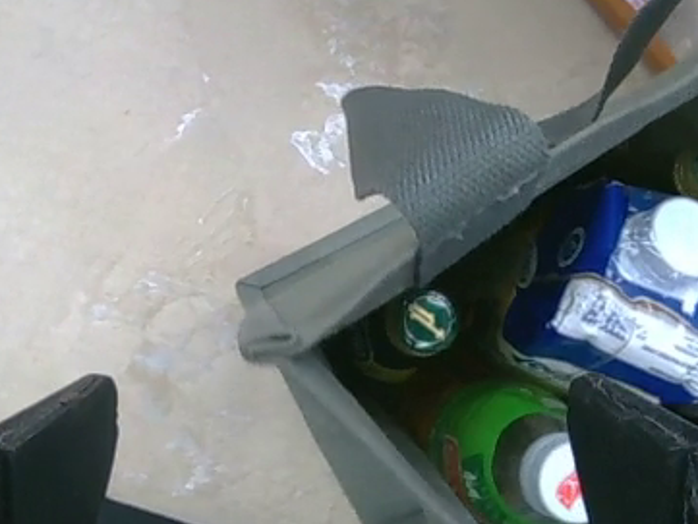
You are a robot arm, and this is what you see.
**Question:** Determine if the beverage located at 499,445 is positioned left of the end effector. Write 1 for yes and 0 for no.
**Answer:** 0

**Question:** Is the small green bottle located at 414,325 on the gripper's line, within 2 inches? Write 1 for yes and 0 for no.
**Answer:** 0

**Question:** How much reach is still needed along the approach axis to get level with the beverage located at 499,445, in inches? Tell me briefly.
**Answer:** 2.3 inches ahead.

**Question:** Distance the end effector must still advance to come level with the small green bottle located at 414,325, in inches? Tell me briefly.
**Answer:** Still 3.8 inches.

